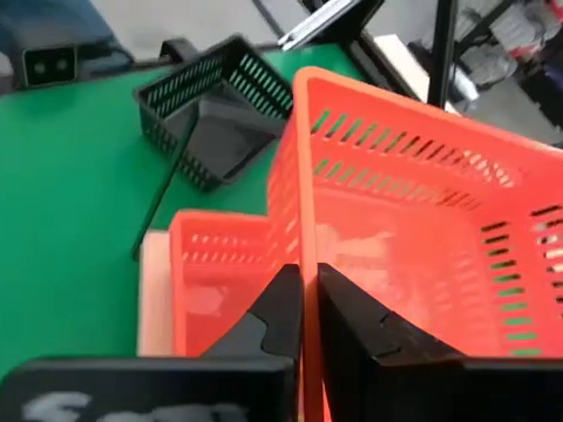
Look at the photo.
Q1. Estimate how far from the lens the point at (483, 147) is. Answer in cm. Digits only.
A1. 17.1

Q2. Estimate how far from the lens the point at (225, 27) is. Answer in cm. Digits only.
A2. 180.1

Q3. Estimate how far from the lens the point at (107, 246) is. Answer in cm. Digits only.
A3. 28.9

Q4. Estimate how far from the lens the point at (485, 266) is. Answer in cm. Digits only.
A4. 20.5

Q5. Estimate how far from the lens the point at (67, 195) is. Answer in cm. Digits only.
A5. 29.2

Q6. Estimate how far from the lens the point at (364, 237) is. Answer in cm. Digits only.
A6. 18.4

